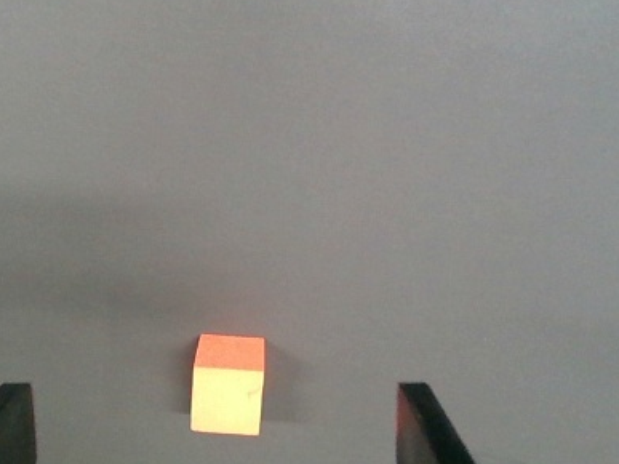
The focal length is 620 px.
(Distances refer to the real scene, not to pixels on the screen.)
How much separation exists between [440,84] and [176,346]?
33.6 centimetres

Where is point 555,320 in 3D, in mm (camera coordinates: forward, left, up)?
(603, -225, -81)

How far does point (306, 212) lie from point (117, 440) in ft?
0.97

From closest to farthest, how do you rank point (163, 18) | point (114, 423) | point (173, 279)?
point (163, 18)
point (173, 279)
point (114, 423)

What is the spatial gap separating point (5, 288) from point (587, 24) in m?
0.56

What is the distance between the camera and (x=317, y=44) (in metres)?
0.51

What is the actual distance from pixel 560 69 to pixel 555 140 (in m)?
0.06

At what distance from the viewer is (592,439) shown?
0.64 meters

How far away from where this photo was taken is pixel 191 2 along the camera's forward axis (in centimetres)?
49.4

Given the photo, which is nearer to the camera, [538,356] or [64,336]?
[64,336]

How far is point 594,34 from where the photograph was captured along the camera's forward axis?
52.9cm

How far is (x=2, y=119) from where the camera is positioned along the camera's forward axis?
0.51 metres

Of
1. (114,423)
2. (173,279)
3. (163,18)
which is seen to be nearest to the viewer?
(163,18)

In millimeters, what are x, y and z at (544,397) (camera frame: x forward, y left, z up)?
(627, -222, -156)

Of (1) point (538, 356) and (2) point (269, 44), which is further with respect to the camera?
(1) point (538, 356)

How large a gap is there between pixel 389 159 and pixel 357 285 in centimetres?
12.0

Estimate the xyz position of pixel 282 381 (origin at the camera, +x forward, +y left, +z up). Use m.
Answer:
(0.602, 0.027, -0.142)

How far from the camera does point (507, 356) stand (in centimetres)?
61.1

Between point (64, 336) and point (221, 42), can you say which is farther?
point (64, 336)

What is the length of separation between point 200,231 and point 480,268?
0.838 feet

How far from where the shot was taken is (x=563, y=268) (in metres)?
0.59

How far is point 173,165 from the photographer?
532 mm

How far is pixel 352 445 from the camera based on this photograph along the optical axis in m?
0.63
